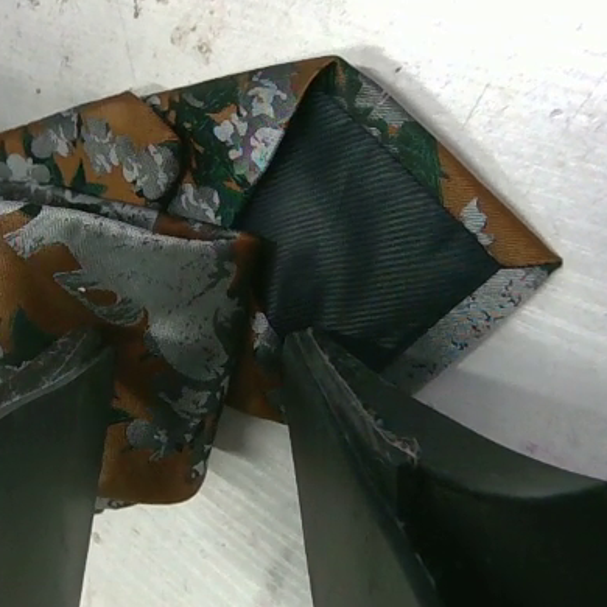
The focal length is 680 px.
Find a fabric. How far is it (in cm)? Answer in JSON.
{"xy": [226, 212], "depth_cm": 15.4}
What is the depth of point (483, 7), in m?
0.121
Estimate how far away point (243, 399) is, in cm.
16.0
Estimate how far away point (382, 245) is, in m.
0.133
